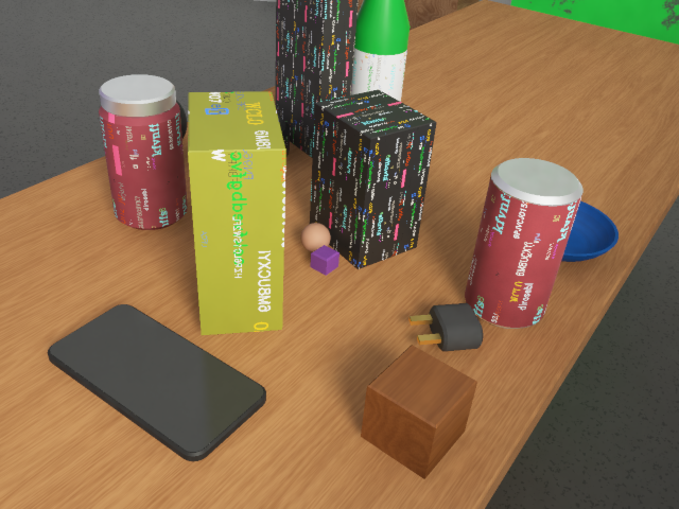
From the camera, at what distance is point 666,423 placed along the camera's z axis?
1263 mm

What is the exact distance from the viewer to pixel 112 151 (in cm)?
56.6

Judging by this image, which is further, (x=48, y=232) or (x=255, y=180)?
(x=48, y=232)

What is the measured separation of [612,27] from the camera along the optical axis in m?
1.63

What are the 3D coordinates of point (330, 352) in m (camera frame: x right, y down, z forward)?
(-0.007, 0.073, 0.498)

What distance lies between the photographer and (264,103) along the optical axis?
482 millimetres

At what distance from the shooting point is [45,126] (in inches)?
82.93

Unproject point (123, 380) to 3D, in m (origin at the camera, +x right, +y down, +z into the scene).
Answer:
(-0.146, 0.085, 0.451)

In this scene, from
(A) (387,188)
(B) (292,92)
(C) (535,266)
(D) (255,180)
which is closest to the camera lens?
(D) (255,180)

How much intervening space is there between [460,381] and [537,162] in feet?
0.62

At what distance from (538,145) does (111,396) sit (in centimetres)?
58.8

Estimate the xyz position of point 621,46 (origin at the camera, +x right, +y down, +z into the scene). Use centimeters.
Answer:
(49.3, -36.5, 117.0)

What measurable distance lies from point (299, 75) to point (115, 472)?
1.516 feet

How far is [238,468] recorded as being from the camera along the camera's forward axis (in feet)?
1.34

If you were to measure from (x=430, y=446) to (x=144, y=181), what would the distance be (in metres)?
0.34

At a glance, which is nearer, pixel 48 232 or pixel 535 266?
pixel 535 266

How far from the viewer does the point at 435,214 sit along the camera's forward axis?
0.67 meters

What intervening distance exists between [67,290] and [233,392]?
184 mm

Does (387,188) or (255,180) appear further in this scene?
(387,188)

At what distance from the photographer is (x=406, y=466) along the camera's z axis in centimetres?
41.6

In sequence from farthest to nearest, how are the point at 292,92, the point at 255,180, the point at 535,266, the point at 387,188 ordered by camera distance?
the point at 292,92 > the point at 387,188 > the point at 535,266 > the point at 255,180

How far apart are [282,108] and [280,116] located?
12mm

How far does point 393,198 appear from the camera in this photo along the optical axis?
562 mm
